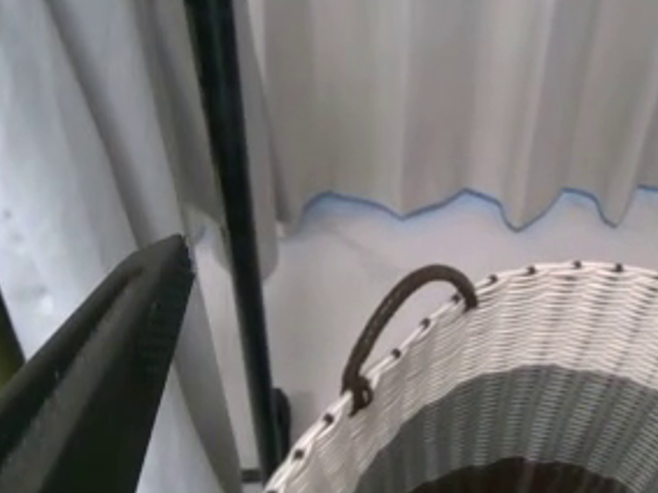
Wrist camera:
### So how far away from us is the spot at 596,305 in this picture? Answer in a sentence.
The spot at 596,305 is at a depth of 67.6 centimetres.

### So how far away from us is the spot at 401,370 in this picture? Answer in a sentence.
The photo places the spot at 401,370 at a depth of 59.1 centimetres.

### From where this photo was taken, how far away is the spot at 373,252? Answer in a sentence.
The spot at 373,252 appears at a camera distance of 134.4 centimetres.

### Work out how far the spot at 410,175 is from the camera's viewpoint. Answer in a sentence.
As far as I can tell, the spot at 410,175 is 135.8 centimetres from the camera.

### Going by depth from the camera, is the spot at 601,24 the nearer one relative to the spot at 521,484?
No

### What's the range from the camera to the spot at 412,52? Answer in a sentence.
The distance from the camera to the spot at 412,52 comes out to 118.9 centimetres.

